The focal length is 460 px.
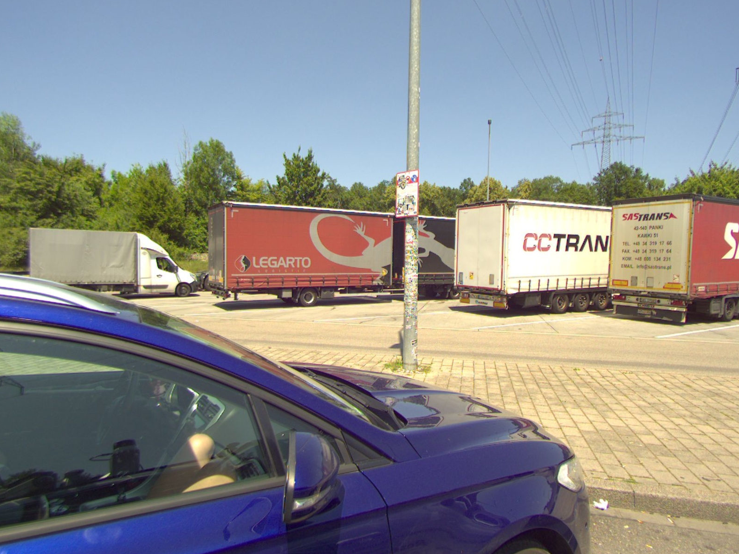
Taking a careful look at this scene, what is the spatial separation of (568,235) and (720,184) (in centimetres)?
2864

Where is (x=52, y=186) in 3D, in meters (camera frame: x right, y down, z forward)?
(-24.92, -6.82, 34.97)

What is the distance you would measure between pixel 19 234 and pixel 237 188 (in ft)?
56.6

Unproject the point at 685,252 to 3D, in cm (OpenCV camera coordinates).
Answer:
(975, -73, 1455)

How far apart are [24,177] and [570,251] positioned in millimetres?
39070

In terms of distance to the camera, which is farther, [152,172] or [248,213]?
[152,172]

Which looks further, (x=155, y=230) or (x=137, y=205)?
(x=137, y=205)

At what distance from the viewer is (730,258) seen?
16.4 metres

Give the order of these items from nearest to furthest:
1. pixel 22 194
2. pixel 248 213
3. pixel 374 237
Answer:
pixel 248 213 < pixel 374 237 < pixel 22 194

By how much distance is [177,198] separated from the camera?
41989 mm

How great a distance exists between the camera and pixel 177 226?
37.3m

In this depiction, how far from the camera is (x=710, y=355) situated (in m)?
9.00

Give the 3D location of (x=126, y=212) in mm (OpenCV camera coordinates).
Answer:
(-20255, -5140, 37350)

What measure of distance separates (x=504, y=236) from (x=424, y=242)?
6524 mm

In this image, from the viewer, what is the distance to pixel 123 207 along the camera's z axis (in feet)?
123

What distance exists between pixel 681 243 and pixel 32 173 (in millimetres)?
41311

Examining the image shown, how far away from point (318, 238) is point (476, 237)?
6.48m

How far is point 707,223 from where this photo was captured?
50.2 feet

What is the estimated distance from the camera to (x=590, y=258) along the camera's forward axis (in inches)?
736

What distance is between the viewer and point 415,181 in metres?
6.36

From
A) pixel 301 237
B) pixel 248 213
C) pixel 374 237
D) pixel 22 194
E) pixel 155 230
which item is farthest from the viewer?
pixel 22 194

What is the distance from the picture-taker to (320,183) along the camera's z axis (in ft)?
155
